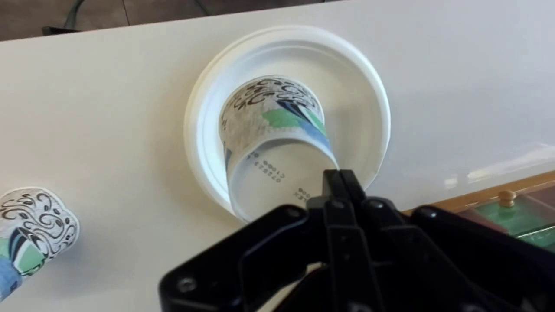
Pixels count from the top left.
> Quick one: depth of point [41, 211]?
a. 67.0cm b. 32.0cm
b.
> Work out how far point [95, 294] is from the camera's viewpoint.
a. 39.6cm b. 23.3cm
a.
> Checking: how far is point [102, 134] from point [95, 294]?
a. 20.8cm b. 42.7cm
a.
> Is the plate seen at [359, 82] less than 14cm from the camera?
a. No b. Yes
a.
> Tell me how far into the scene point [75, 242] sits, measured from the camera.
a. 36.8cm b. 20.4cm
a.
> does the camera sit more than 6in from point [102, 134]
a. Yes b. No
a.
